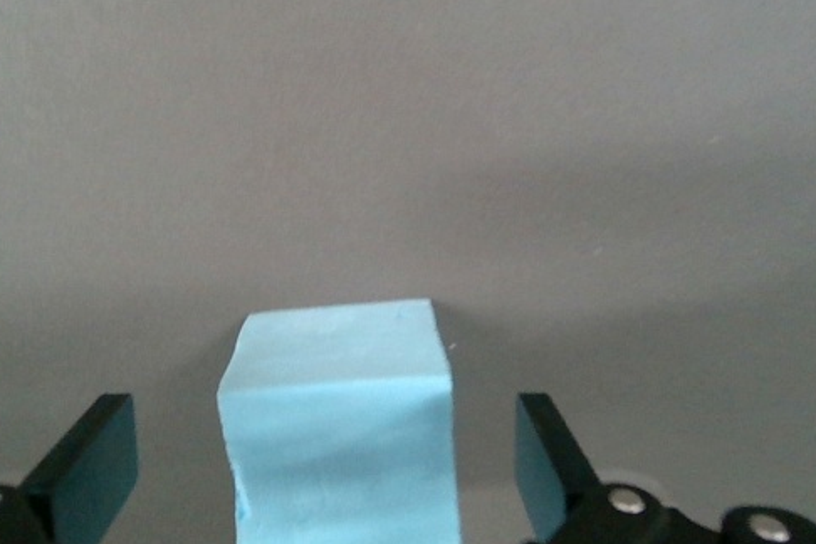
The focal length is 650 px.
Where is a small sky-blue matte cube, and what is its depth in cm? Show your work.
Pixel: (343, 447)
Endpoints: (227, 453), (451, 438)
Size in the image = √((451 - 227)² + (453 - 438)²) = 225 px
Real size ≈ 5.7 cm
Distance from the camera = focal length × real size / size in the image = 650 × 5.7 / 225 = 16.5 cm
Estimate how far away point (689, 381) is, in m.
0.235
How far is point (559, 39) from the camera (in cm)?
21.5
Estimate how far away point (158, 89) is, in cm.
21.1
